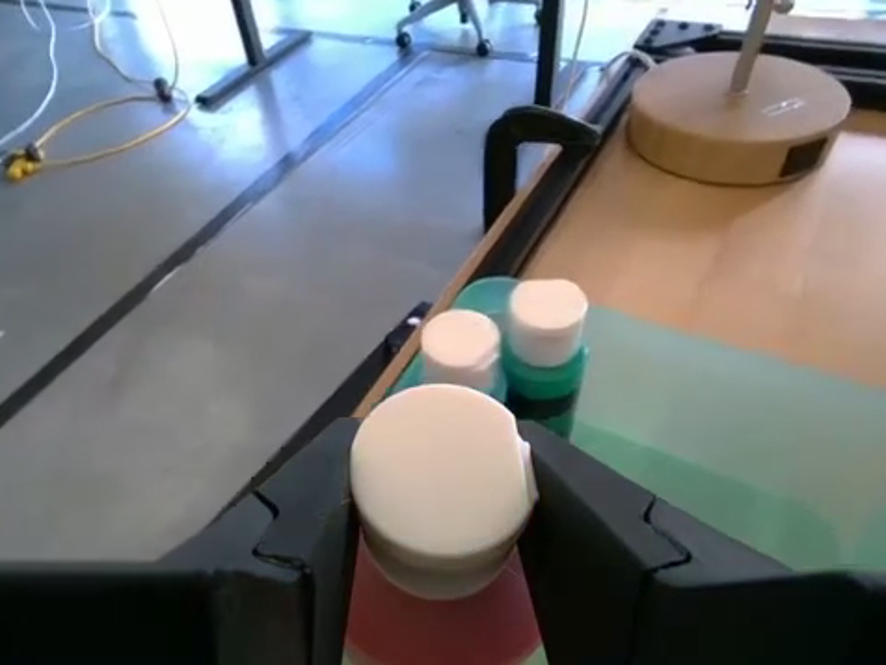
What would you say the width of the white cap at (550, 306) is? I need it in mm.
approximately 26 millimetres
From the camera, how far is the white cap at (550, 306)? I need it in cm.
approximately 21.5 centimetres
